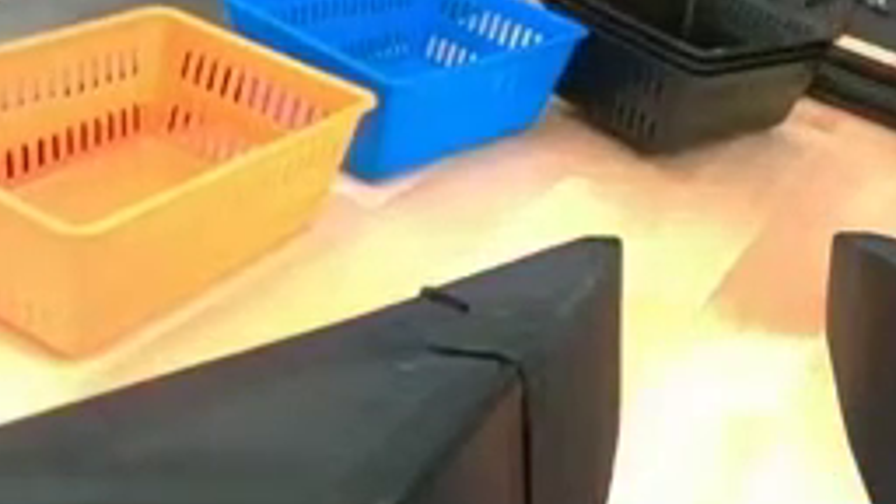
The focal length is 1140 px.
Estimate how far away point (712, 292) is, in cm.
49.5
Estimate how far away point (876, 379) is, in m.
0.092
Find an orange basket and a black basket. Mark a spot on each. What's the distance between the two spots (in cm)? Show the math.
Orange basket: pixel (92, 162), depth ≈ 46.7 cm
Black basket: pixel (691, 82), depth ≈ 58.7 cm
Gap across the image ≈ 25.8 cm
Depth gap = 58.7 - 46.7 = 12.0 cm
Straight-line distance = √(gap across the image² + depth gap²) = √(25.8² + 12.0²) = 28.5 cm
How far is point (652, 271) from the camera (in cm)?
50.3
